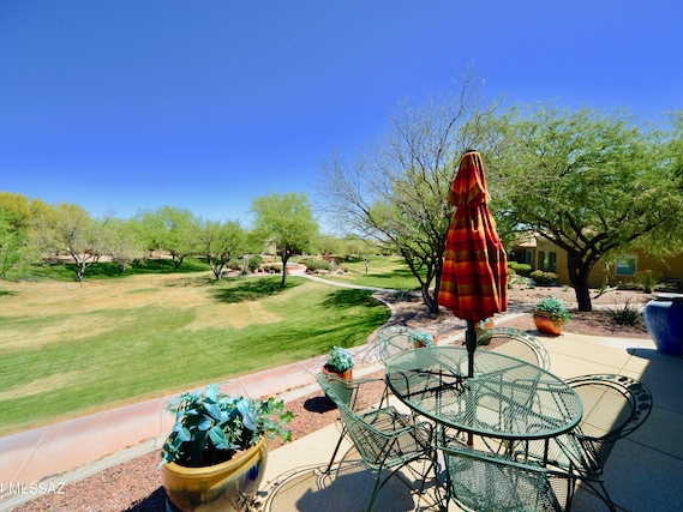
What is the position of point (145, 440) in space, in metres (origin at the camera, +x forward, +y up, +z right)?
(3.70, -2.45, -2.59)

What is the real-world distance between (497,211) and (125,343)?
1457cm

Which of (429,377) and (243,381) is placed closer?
(429,377)

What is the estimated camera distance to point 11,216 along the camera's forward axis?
2913 centimetres

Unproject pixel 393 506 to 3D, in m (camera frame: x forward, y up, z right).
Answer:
(2.44, -2.22, 0.46)

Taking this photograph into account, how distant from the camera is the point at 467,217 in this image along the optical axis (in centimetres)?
267

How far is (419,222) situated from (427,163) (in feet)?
6.66

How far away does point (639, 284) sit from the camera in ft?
47.6

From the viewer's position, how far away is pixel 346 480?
9.01 ft

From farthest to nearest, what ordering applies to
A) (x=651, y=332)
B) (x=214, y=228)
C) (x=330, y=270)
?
(x=330, y=270), (x=214, y=228), (x=651, y=332)

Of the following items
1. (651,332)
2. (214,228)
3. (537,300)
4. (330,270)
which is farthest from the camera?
(330,270)

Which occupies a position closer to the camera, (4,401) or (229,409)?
(229,409)

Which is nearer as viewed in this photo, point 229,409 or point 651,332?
point 229,409

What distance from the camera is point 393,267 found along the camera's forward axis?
3782 centimetres

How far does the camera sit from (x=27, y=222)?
32.7 metres

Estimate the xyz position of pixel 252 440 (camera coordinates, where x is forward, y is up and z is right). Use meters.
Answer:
(2.32, -1.54, -0.74)

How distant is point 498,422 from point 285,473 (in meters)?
2.17

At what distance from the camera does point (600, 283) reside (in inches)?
691

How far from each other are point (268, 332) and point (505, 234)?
10153 mm

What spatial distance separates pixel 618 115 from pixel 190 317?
62.1 feet

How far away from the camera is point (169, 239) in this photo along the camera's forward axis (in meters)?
34.7

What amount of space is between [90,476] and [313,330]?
812 cm

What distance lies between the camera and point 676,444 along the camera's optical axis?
3.03 meters
